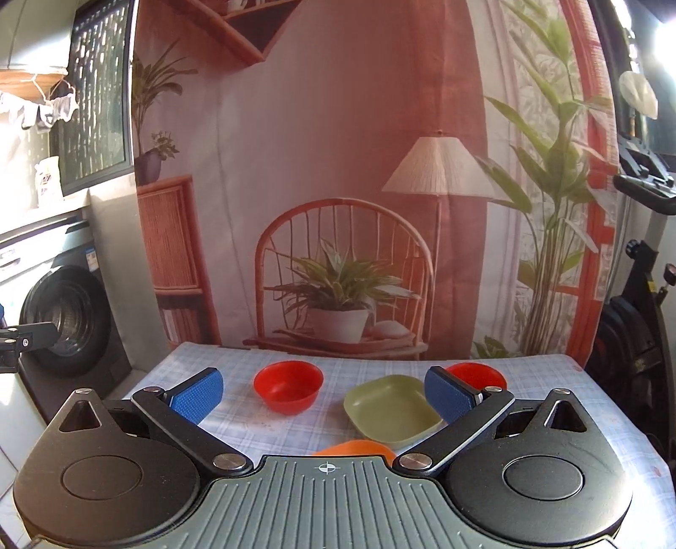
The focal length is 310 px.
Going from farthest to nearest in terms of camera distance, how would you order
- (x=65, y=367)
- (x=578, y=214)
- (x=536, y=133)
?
(x=65, y=367), (x=578, y=214), (x=536, y=133)

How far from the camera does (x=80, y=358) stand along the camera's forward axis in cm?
107.3

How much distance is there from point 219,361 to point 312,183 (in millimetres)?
436

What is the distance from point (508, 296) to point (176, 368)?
2.568 ft

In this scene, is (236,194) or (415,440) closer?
(415,440)

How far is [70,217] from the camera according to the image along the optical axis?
42.09 inches

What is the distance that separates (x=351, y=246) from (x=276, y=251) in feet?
0.557

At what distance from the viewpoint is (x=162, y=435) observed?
2.60 inches

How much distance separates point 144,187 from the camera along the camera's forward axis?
2.292 feet

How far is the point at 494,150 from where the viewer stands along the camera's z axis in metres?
0.536

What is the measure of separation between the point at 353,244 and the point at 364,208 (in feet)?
0.268

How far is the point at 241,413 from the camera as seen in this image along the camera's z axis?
20.13 inches

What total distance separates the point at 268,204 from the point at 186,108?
325mm

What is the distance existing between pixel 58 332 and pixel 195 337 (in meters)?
0.861

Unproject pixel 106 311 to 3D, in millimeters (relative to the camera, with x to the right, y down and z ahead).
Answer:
(-1044, 80, 1256)

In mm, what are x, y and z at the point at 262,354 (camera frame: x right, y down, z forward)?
(-139, 136, 695)

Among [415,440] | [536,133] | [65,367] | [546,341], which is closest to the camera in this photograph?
[415,440]

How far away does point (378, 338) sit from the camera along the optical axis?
751 mm

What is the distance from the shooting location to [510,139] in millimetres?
518

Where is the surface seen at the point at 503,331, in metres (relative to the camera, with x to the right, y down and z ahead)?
(0.444, 0.091, 0.689)

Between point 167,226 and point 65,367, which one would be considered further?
point 65,367

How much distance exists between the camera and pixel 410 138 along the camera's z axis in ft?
1.842

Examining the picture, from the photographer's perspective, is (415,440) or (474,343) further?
(474,343)
